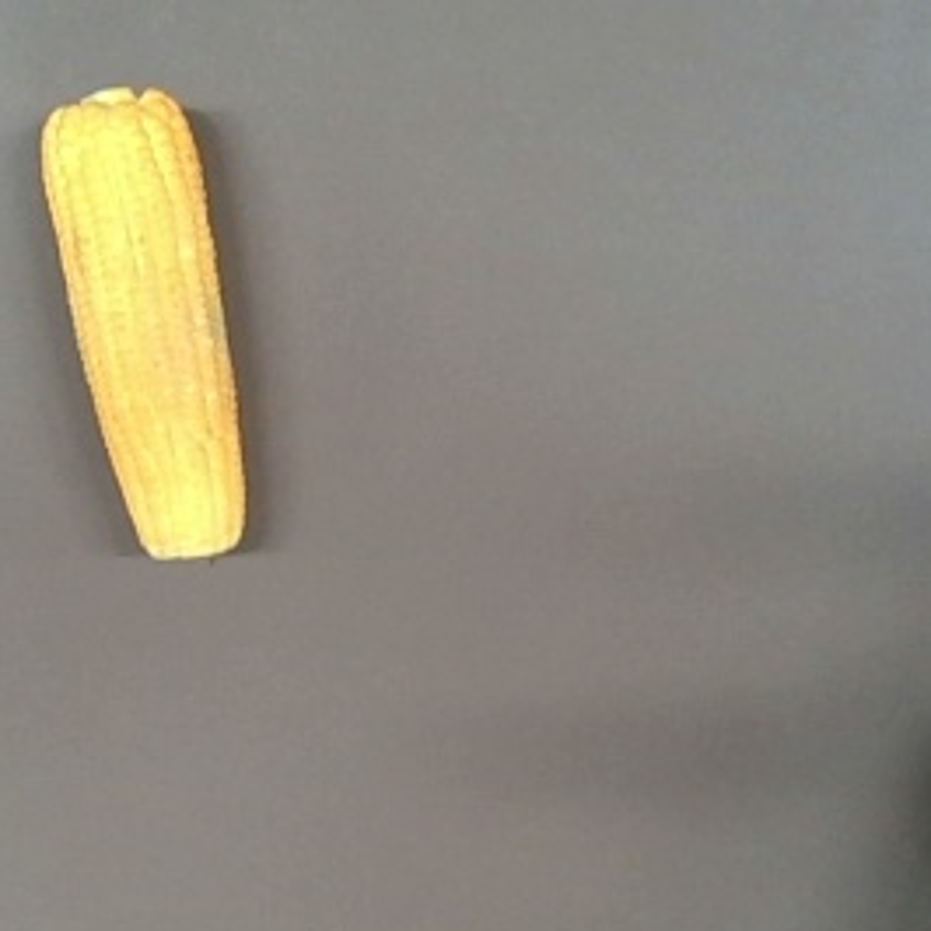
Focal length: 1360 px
need width of the corn
In centimeters, please.
Answer:
The breadth of the corn is about 4.8 cm.
